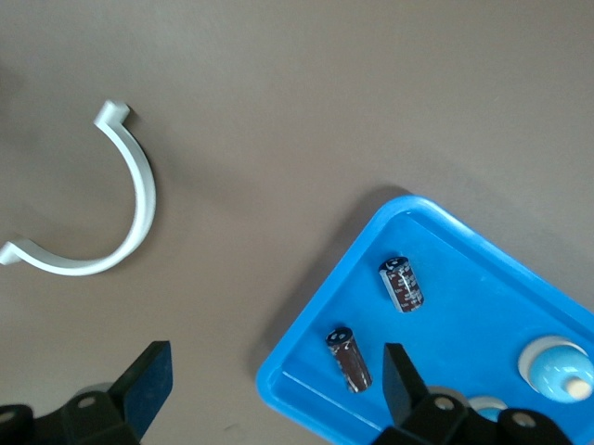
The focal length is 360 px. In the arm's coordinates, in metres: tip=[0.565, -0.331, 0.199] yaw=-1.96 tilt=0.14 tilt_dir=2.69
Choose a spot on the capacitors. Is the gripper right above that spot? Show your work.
Capacitors: at (349, 358)
Where the gripper would land: (291, 243)
Gap right in the image ≈ 0.056 m
Gap up in the image ≈ -0.112 m
Image right, in the arm's axes = (cos(yaw), sin(yaw)) = (cos(-1.96), sin(-1.96)) = (-0.379, -0.925)
Image up, in the arm's axes = (-sin(yaw), cos(yaw)) = (0.925, -0.379)
Move = gap right × image right + gap up × image up = 0.056 × (-0.379, -0.925) + (-0.112) × (0.925, -0.379) = (-0.125, -0.009) m
Goal = tip + move = (0.565, -0.331) + (-0.125, -0.009) = (0.440, -0.340) m
Distance to move = √((-0.125)² + (-0.009)²) = 0.125 m
Lined up (within 0.02 m)? 0.125 ≥ 0.02, so no
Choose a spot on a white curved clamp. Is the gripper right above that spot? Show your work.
White curved clamp: at (145, 200)
Where the gripper would land: (291, 243)
Gap right in the image ≈ -0.132 m
Gap up in the image ≈ 0.050 m
Image right, in the arm's axes = (cos(yaw), sin(yaw)) = (cos(-1.96), sin(-1.96)) = (-0.379, -0.925)
Image up, in the arm's axes = (-sin(yaw), cos(yaw)) = (0.925, -0.379)
Move = gap right × image right + gap up × image up = -0.132 × (-0.379, -0.925) + 0.050 × (0.925, -0.379) = (0.096, 0.103) m
Goal = tip + move = (0.565, -0.331) + (0.096, 0.103) = (0.661, -0.228) m
Distance to move = √(0.096² + 0.103²) = 0.141 m
Lined up (within 0.02 m)? 0.141 ≥ 0.02, so no
